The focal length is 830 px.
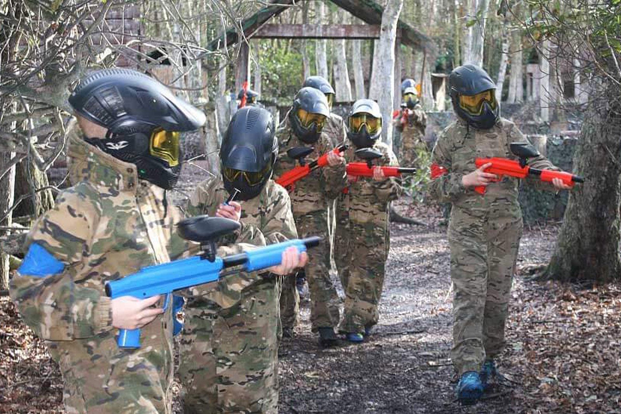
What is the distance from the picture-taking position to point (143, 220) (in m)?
3.46

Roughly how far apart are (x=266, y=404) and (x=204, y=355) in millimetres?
468

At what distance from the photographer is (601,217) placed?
8984 millimetres

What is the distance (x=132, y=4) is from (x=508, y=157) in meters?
3.30

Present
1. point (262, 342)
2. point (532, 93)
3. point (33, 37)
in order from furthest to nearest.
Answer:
point (532, 93)
point (33, 37)
point (262, 342)

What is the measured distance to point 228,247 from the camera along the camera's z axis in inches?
148

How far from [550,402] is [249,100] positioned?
35.9ft

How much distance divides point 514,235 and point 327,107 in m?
2.36

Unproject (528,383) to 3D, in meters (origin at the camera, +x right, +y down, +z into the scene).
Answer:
(1.69, 1.36, 6.43)

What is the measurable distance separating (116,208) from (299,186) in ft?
14.9

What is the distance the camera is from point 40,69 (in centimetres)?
511

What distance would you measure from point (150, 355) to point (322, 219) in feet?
15.0

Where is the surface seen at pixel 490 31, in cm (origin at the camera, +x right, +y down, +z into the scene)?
(497, -485, 2300)

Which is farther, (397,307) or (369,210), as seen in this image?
(397,307)

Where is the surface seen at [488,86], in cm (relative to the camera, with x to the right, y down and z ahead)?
(132, -90, 618)

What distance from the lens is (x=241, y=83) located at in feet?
47.1

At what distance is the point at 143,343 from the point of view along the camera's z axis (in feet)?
11.2

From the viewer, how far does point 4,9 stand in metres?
6.31

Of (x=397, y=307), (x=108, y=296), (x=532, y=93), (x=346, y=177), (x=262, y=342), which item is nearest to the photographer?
(x=108, y=296)

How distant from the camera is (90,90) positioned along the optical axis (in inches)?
130

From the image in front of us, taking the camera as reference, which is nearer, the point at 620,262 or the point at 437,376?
the point at 437,376

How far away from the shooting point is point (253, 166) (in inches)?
193

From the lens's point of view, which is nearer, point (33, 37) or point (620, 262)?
point (33, 37)
